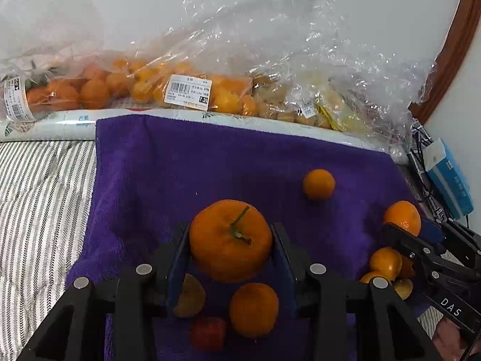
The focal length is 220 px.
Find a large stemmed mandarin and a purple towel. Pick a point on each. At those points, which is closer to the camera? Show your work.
Large stemmed mandarin: pixel (230, 245), depth ~ 9.4 cm
Purple towel: pixel (162, 174), depth ~ 16.9 cm
Compare the depths: 9.4 < 16.9
Answer: large stemmed mandarin
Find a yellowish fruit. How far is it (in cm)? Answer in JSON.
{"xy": [191, 297], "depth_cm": 10.8}
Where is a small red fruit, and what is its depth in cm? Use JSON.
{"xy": [208, 333], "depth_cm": 9.6}
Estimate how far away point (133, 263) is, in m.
0.107
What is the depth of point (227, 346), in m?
0.106
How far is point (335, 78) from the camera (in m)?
0.276
